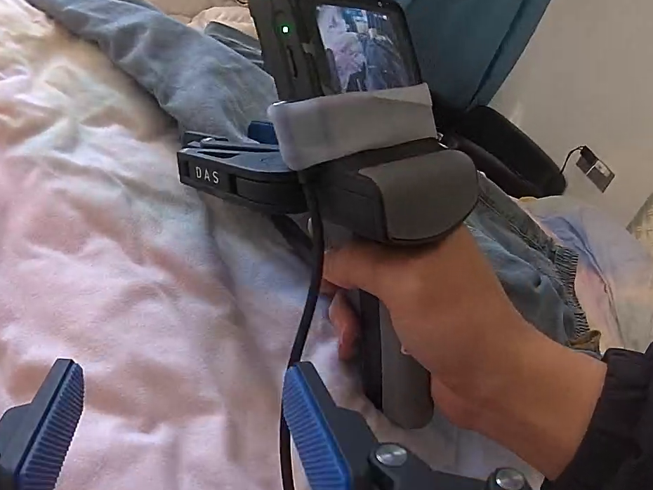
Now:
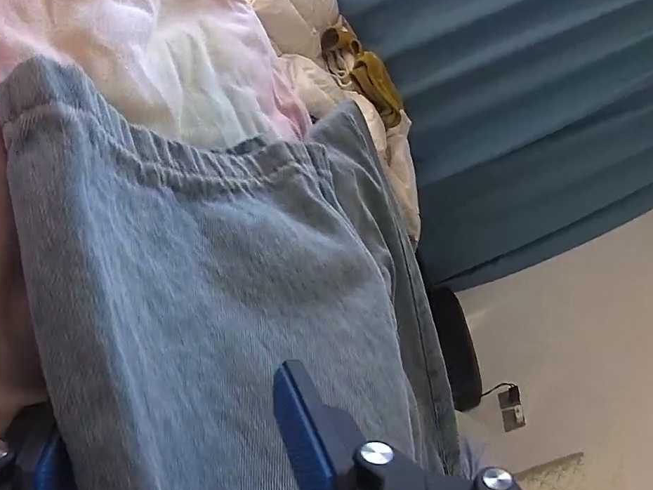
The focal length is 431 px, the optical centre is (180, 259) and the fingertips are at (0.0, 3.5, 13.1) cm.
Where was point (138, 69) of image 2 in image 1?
[31, 105]
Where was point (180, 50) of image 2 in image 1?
[57, 79]
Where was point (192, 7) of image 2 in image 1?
[54, 49]
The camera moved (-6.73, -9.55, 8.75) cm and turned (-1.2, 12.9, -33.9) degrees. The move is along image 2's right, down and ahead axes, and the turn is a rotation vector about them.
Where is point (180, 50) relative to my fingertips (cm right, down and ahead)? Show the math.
In image 1: (57, 79)
Lens distortion: significant, but it mostly cancels in the depth
Corrected for the turn = (57, 79) rotated by (1.2, -12.9, 33.9) degrees = (86, -13)
Parallax in x = 86 - 180 = -94 px
Pixels from centre = 86 - 180 = -94 px
Depth = (focal length · move right - pixels from centre · move ahead) / parallax = (431 · (-6.73) - (-94) · 8.75) / (-94) = (-2900.63 - (-822.5)) / (-94) = -2078.13 / (-94) = 22.1 cm
Right of the camera ≈ 0.0 cm
Down from the camera ≈ -11.7 cm
Offset = (right, down, depth) - fingertips = (0.0, -11.7, 22.1) - (0.0, 3.5, 13.1) = (0.0, -15.2, 9.0) cm
Between the fingers? no
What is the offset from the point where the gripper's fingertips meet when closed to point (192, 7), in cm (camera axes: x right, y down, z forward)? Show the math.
In image 1: (54, 49)
Lens distortion: significant, but it mostly cancels in the depth
Corrected for the turn = (54, 49) rotated by (1.2, -12.9, 33.9) degrees = (102, -41)
Parallax in x = 102 - 192 = -90 px
Pixels from centre = 102 - 180 = -78 px
Depth = (focal length · move right - pixels from centre · move ahead) / parallax = (431 · (-6.73) - (-78) · 8.75) / (-90) = (-2900.63 - (-682.5)) / (-90) = -2218.13 / (-90) = 24.6 cm
Right of the camera ≈ 0.8 cm
Down from the camera ≈ -16.4 cm
Offset = (right, down, depth) - fingertips = (0.8, -16.4, 24.6) - (0.0, 3.5, 13.1) = (0.8, -19.9, 11.5) cm
Between the fingers? no
